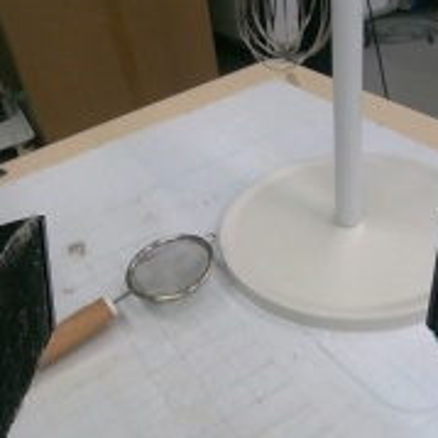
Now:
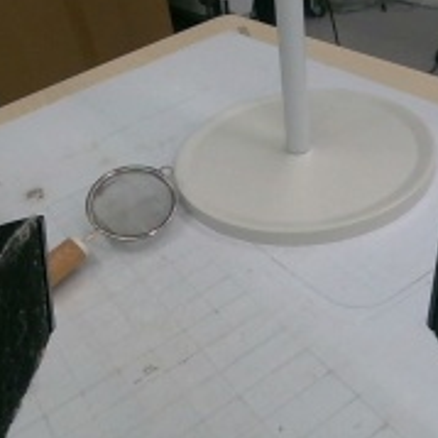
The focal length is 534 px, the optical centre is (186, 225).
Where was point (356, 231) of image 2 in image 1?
[408, 321]
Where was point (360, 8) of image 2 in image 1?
[407, 39]
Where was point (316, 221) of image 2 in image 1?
[366, 307]
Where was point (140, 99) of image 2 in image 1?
[185, 149]
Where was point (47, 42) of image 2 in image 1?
[91, 66]
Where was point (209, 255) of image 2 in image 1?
[252, 334]
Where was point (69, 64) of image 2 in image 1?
[112, 87]
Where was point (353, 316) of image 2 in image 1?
[404, 421]
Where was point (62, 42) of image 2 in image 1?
[106, 66]
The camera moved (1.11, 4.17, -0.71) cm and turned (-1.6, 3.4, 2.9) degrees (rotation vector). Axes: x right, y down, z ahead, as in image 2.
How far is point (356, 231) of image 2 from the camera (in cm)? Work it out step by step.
Same point in image 1: (408, 321)
Lens distortion: small
Without the rotation = (408, 321) rotated by (1.6, -3.4, -2.9) degrees = (375, 293)
Disparity in y = 293 - 231 = 62 px
Pixels from centre = 293 - 225 = 68 px
Depth = (focal length * move down - pixels from centre * move ahead) / disparity = (534 * 4.17 - 68 * (-0.71)) / 62 = (2226.78 - (-48.28)) / 62 = 2275.06 / 62 = 36.7 cm
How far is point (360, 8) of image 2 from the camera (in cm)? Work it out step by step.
Same point in image 1: (407, 39)
Lens distortion: small
Without the rotation = (407, 39) rotated by (1.6, -3.4, -2.9) degrees = (363, 16)
Disparity in y = 16 - 8 = 8 px, too small to triangulate
Depth ≈ 236.9 cm
